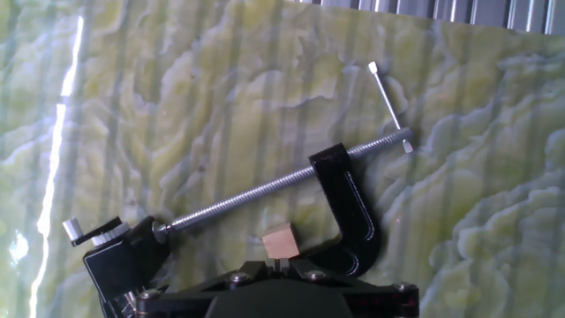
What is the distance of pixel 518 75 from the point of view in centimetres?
39.8

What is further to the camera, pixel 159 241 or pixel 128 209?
pixel 128 209

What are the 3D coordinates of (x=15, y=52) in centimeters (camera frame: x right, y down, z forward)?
(-27.5, -10.5, 40.7)

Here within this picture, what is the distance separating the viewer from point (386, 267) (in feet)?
1.318

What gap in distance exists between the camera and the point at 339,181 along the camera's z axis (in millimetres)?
386

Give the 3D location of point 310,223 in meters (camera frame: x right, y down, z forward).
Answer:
(0.025, 0.069, 0.404)

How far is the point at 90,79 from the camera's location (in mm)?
406

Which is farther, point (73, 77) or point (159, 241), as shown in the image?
point (73, 77)

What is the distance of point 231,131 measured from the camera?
15.95 inches

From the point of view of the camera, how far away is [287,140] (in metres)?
0.404

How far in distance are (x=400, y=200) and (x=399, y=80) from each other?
12.0 centimetres

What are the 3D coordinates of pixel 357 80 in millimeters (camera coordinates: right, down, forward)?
(72, -75, 401)

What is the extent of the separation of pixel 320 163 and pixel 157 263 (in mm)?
175

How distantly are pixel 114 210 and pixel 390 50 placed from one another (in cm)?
32.3

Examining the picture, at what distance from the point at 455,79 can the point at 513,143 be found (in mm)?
86

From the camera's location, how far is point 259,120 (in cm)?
40.4

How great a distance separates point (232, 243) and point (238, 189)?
55mm

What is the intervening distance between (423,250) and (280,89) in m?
0.217

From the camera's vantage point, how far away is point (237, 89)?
0.404 meters

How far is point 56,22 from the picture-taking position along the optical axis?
1.330 ft
